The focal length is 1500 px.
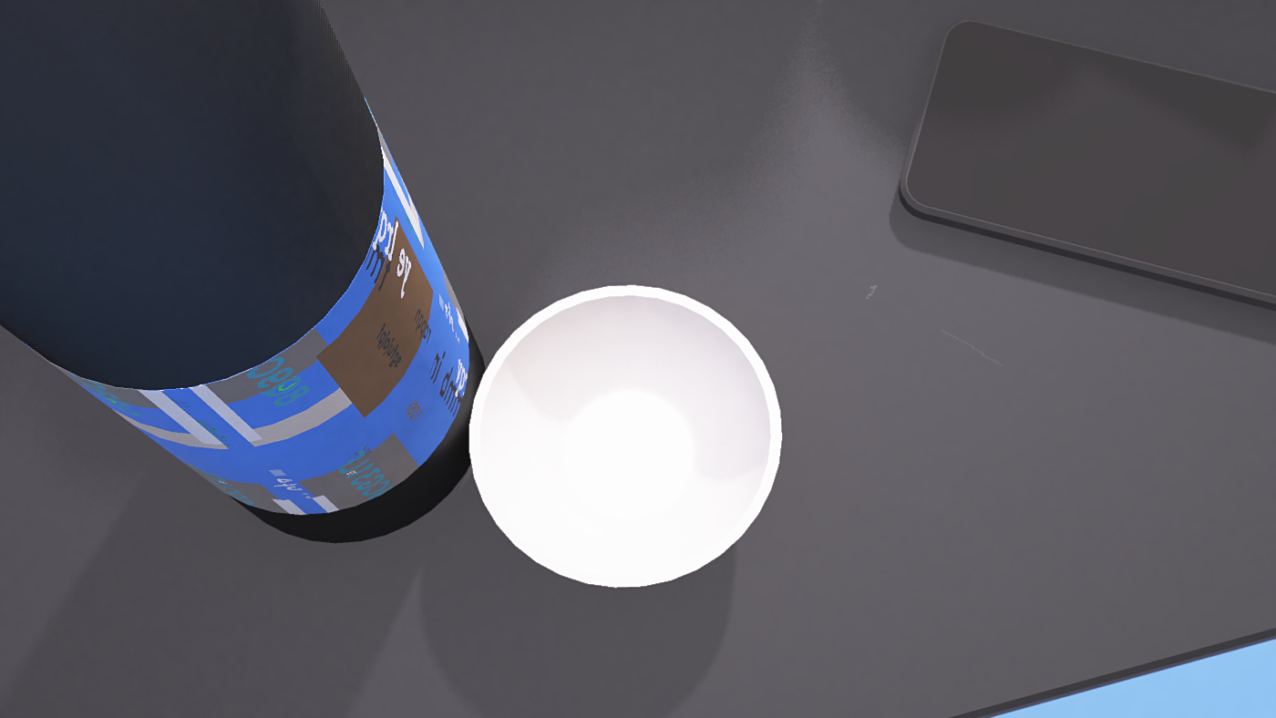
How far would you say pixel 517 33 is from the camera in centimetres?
50.2

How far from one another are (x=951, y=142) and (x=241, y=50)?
28.9 cm

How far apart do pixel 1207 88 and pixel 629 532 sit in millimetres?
231

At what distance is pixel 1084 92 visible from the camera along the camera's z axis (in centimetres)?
47.6

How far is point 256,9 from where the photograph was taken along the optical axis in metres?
0.235

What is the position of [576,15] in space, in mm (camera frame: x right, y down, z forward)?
(-21, -115, 503)

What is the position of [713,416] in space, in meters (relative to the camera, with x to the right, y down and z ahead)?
(0.023, 0.017, 0.450)

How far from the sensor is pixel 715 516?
1.427 feet

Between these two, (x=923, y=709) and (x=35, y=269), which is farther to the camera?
(x=923, y=709)

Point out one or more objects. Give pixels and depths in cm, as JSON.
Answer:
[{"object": "bowl", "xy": [625, 435], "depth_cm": 45.2}]

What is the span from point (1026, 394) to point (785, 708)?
0.393 ft

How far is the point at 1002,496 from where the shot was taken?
0.445 meters

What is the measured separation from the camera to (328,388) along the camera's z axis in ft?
1.091

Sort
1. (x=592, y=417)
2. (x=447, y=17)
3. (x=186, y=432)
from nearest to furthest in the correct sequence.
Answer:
(x=186, y=432), (x=592, y=417), (x=447, y=17)

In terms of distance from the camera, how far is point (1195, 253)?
0.457 meters

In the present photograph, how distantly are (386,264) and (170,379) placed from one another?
53mm

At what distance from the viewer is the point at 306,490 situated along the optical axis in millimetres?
388

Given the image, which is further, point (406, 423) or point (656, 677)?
point (656, 677)
